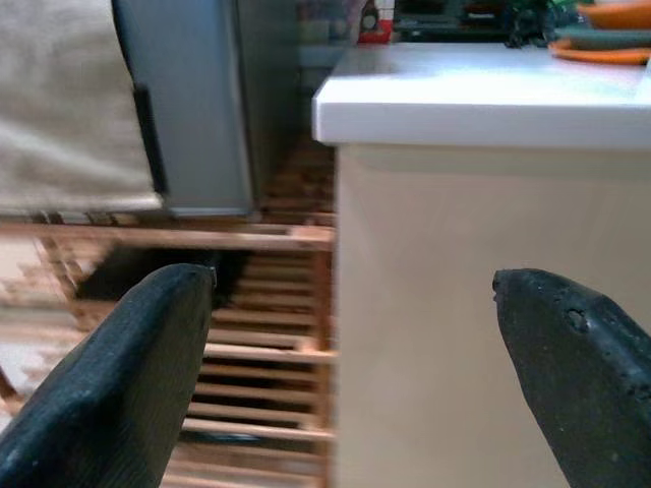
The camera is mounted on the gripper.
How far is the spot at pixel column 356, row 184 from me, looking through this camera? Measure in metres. approx. 0.386 m
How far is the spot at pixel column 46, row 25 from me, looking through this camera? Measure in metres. approx. 0.380 m
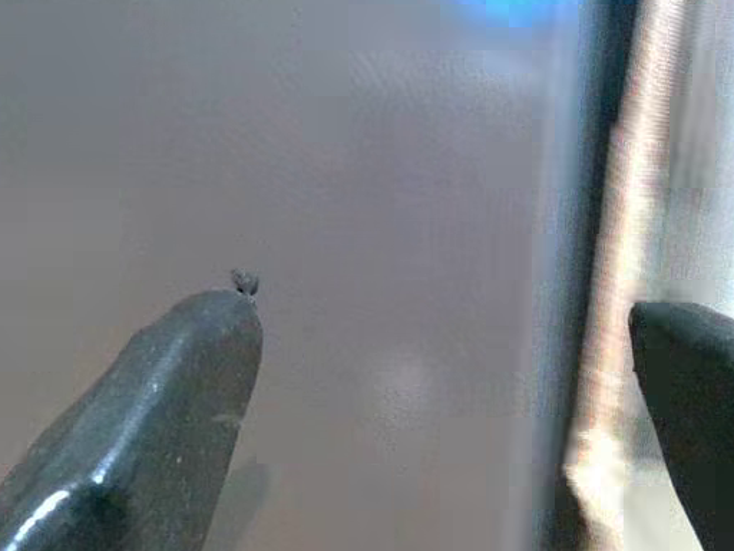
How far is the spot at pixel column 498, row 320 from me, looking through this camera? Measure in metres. approx. 0.228 m
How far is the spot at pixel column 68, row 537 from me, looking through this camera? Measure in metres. approx. 0.058 m
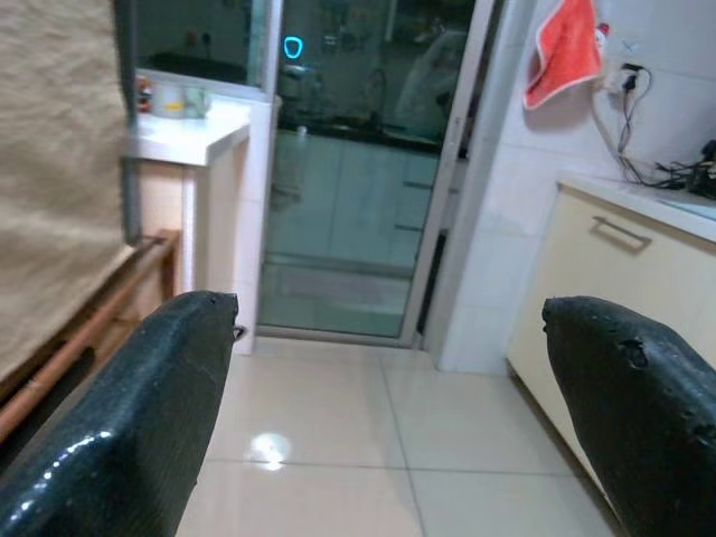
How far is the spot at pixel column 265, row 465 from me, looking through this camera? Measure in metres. approx. 1.024 m
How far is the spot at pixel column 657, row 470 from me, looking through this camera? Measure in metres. approx. 0.068 m
